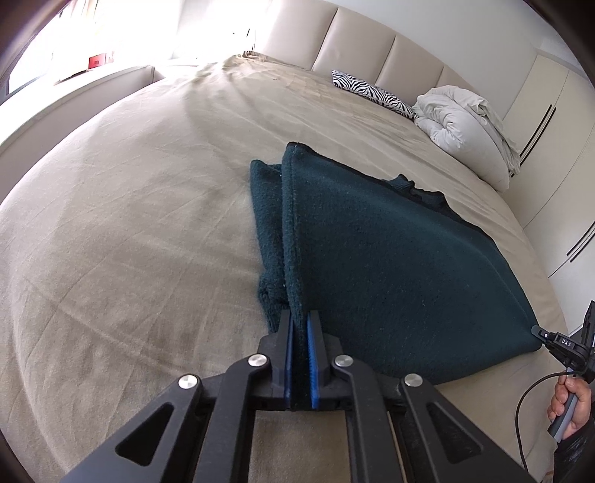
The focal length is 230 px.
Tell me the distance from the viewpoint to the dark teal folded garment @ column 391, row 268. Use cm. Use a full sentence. The camera sees the dark teal folded garment @ column 391, row 268 at a depth of 17.0 centimetres.
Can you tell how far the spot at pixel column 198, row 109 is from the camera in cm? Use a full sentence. Seen from the camera, the spot at pixel column 198, row 109 lies at a depth of 27.6 centimetres.
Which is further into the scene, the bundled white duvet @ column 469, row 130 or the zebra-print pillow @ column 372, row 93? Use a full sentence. Ranking the bundled white duvet @ column 469, row 130 and the zebra-print pillow @ column 372, row 93 by depth, the farther comes out as the zebra-print pillow.
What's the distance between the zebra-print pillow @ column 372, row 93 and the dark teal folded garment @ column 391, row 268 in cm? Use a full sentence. distance from the zebra-print pillow @ column 372, row 93 to the dark teal folded garment @ column 391, row 268 is roughly 138.5 centimetres
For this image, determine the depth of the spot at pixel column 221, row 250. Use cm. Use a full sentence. The distance between the lens and the spot at pixel column 221, row 250 is 14.3 centimetres.
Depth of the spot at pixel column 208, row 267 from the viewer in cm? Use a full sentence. The spot at pixel column 208, row 267 appears at a camera distance of 13.2 centimetres.
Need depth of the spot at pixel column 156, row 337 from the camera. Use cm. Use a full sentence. From where the picture was taken, the spot at pixel column 156, row 337 is about 9.6 centimetres away.
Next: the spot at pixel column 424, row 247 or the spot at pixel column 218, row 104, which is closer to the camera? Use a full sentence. Of the spot at pixel column 424, row 247 and the spot at pixel column 218, row 104, the shallower in depth is the spot at pixel column 424, row 247.
